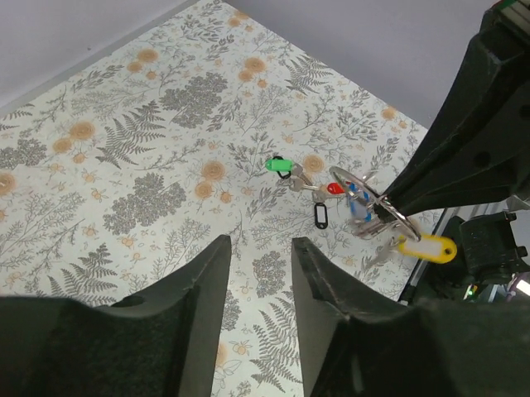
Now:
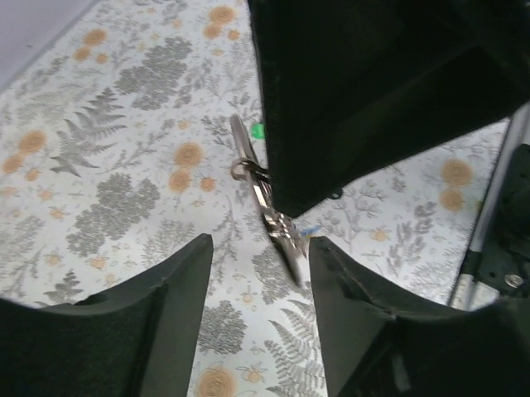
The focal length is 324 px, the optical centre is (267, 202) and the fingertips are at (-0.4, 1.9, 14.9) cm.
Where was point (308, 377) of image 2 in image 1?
[282, 356]
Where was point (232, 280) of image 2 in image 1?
[234, 275]
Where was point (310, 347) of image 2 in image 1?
[287, 335]
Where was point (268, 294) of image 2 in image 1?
[261, 290]
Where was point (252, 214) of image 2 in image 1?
[257, 227]
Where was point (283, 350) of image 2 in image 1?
[266, 333]
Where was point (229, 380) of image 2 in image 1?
[223, 350]
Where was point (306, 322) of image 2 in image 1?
[286, 316]
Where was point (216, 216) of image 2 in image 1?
[229, 223]
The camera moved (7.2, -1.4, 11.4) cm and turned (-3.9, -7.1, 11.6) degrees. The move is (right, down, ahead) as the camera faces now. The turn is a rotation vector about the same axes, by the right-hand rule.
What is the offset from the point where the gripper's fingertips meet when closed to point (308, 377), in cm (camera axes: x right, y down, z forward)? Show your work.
In image 1: (282, 356)
Lens distortion: small
Without the rotation = (282, 356) rotated by (3.9, 7.1, -11.6) degrees = (350, 322)
Disparity in y = 322 - 377 = -55 px
Pixels from centre = 322 - 202 = 120 px
Depth = (focal length × move down - pixels from centre × move ahead) / disparity = (324 × (-1.4) - 120 × 11.4) / (-55) = (-453.6 - 1368) / (-55) = -1821.6 / (-55) = 33.1 cm
Right of the camera ≈ 4.3 cm
Down from the camera ≈ 18.1 cm
Offset = (right, down, depth) - fingertips = (4.3, 18.1, 33.1) - (-0.4, 1.9, 14.9) = (4.7, 16.2, 18.2) cm
Is that point where the fingertips would close? no
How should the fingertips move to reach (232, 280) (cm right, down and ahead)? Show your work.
In image 1: (234, 275)
Lens distortion: small
Without the rotation = (234, 275) rotated by (3.9, 7.1, -11.6) degrees = (287, 253)
Disparity in x = 287 - 232 = 55 px
Pixels from centre = 287 - 267 = 20 px
Depth = (focal length × move right - pixels from centre × move ahead) / disparity = (324 × 7.2 - 20 × 11.4) / 55 = (2332.8 - 228) / 55 = 2104.8 / 55 = 38.3 cm
Right of the camera = (x - centre x) × depth / focal length = (232 - 267) × 38.3 / 324 = -4.1 cm
Down from the camera = (y - centre y) × depth / focal length = (280 - 202) × 38.3 / 324 = 9.2 cm
Offset = (right, down, depth) - fingertips = (-4.1, 9.2, 38.3) - (-0.4, 1.9, 14.9) = (-3.7, 7.3, 23.4) cm
Is that point where the fingertips would close? no
